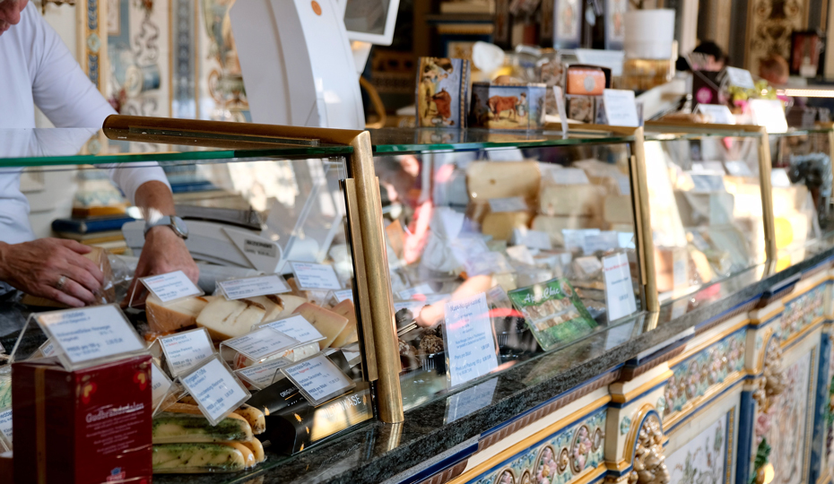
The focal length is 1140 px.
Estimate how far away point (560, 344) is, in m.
1.767
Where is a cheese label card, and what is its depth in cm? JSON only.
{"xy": [90, 333], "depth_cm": 110.1}
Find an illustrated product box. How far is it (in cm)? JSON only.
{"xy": [508, 106], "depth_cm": 213.6}
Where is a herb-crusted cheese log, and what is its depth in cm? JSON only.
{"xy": [198, 428], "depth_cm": 122.9}
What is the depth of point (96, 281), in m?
1.590
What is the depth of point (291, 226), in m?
2.079
